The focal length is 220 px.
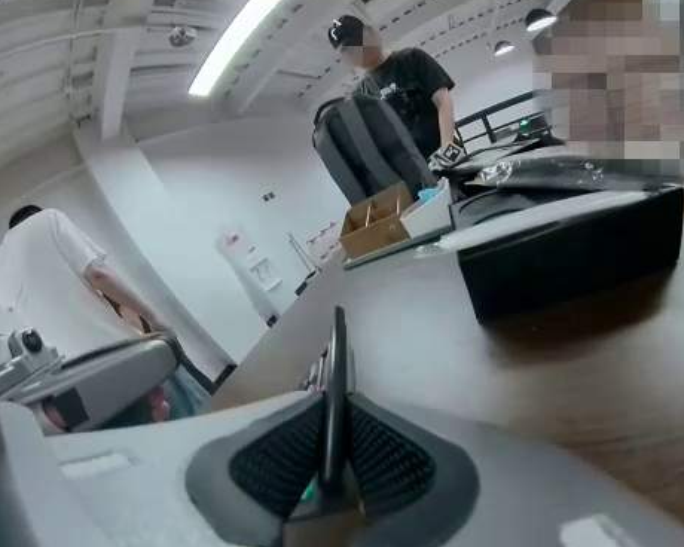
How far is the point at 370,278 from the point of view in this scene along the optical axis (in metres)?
0.490

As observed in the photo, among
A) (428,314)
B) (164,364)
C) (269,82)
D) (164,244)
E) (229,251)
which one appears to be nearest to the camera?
(164,364)

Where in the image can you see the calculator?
[335, 393]

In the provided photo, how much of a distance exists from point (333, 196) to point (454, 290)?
3.873 metres

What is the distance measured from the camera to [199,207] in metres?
2.158

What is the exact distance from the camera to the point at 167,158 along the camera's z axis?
1.901 meters

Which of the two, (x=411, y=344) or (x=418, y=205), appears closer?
(x=411, y=344)

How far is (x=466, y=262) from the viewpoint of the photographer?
0.207 metres

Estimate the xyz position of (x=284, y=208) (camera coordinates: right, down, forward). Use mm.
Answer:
(-805, -920, 3051)

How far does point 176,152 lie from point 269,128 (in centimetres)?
154.9

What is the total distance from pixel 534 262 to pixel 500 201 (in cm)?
13.6

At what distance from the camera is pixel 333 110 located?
0.603 m

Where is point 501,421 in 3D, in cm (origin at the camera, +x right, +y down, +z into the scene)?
(12.9, 11.7, 13.6)

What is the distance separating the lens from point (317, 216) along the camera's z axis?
11.524 ft

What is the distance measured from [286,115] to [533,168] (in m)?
4.190

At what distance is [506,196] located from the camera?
0.889ft

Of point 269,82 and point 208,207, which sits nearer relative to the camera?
point 208,207

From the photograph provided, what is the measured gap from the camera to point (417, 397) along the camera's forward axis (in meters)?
0.200
